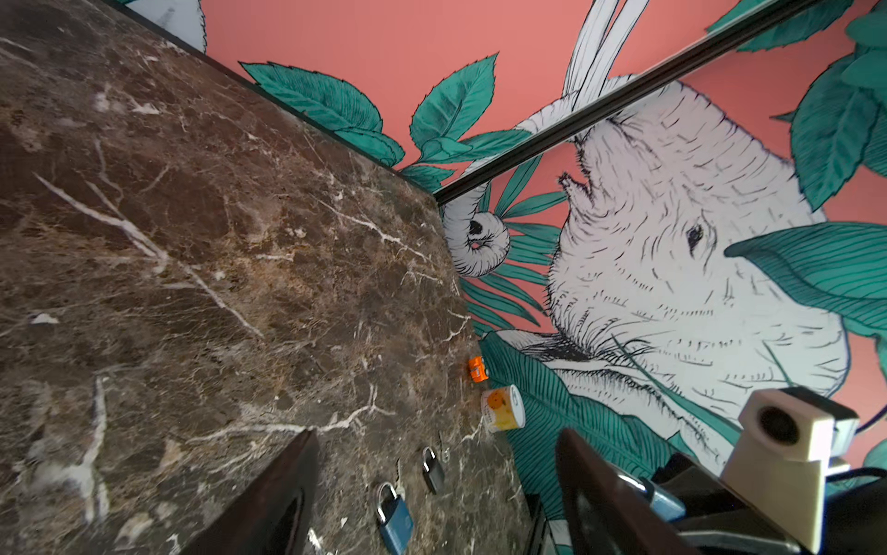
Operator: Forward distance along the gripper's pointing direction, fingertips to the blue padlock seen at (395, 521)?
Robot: Roughly 11.7 cm ahead of the tips.
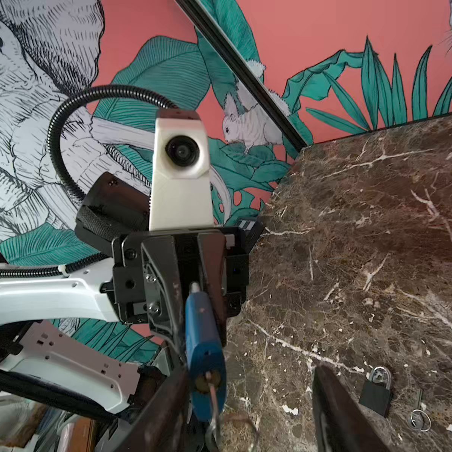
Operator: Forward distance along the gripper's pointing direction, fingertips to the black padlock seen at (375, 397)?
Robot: Roughly 12.4 cm ahead of the tips.
